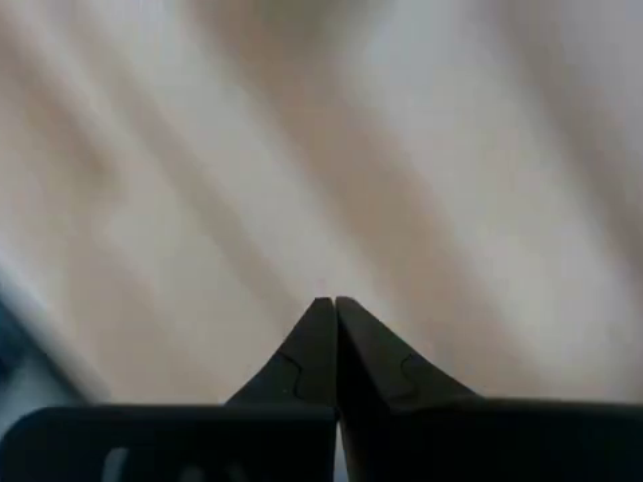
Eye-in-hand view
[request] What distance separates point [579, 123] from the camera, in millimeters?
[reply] 182 mm
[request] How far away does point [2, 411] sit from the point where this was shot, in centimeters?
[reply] 21.4 cm
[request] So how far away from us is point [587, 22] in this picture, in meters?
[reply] 0.171 m
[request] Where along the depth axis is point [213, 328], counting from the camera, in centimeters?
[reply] 20.3 cm
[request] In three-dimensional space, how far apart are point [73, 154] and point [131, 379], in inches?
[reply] 4.4 in
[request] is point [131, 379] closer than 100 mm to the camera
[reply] no
